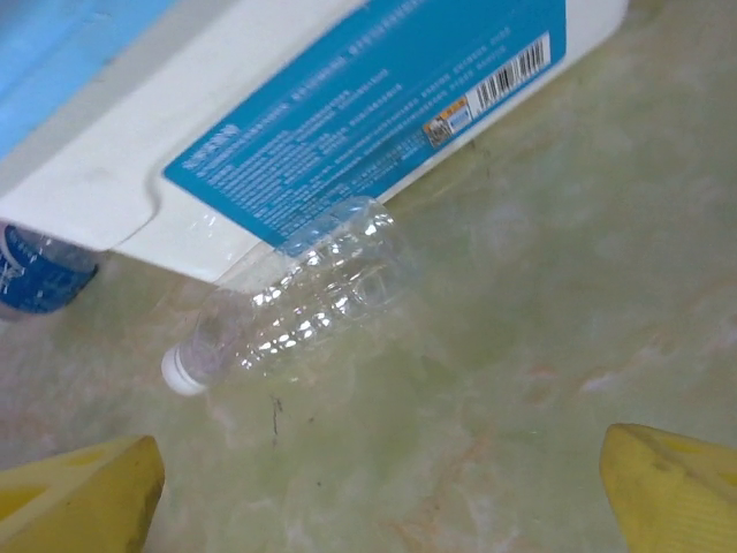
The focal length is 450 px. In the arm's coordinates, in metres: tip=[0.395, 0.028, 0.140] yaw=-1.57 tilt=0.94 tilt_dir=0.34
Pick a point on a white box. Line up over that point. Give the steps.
White box: at (346, 127)
Where the gripper would land: (499, 466)
Error right in the picture ≈ -0.034 m
Error up in the picture ≈ 0.139 m
Picture right, in the arm's axes = (cos(yaw), sin(yaw)) = (cos(-1.57), sin(-1.57)) = (0.001, -1.000)
Picture up, in the arm's axes = (-sin(yaw), cos(yaw)) = (1.000, 0.001)
Move = error right × picture right + error up × picture up = -0.034 × (0.001, -1.000) + 0.139 × (1.000, 0.001) = (0.139, 0.034) m
Goal = tip + move = (0.395, 0.028) + (0.139, 0.034) = (0.534, 0.062) m
Length of the move = √(0.139² + 0.034²) = 0.143 m
Lined up to begin with (within 0.02 m)? 0.143 ≥ 0.02, so no
